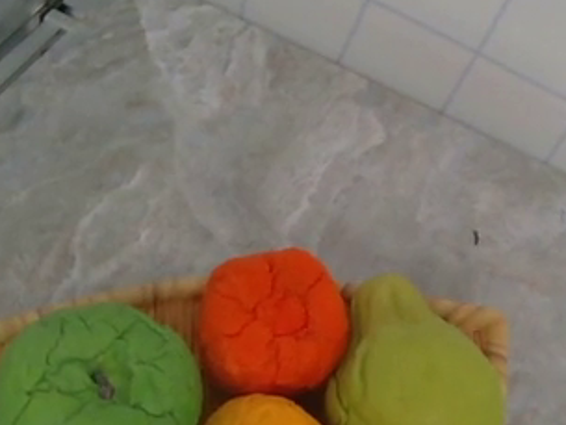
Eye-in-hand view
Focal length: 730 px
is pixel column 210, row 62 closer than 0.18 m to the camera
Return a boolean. false
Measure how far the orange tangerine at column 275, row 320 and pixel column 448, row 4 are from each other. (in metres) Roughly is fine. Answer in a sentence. The vector from the orange tangerine at column 275, row 320 to pixel column 448, row 4 has a length of 0.23 m.
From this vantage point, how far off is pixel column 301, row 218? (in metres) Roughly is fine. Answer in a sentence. The camera's distance to pixel column 301, row 218 comes out to 0.38 m.
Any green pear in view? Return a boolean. true
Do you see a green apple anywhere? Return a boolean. true
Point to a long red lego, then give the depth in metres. I don't see a long red lego.
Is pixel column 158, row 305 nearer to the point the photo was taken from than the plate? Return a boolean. I don't see the plate anywhere in the frame.
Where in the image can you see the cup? I don't see any cup in this image.
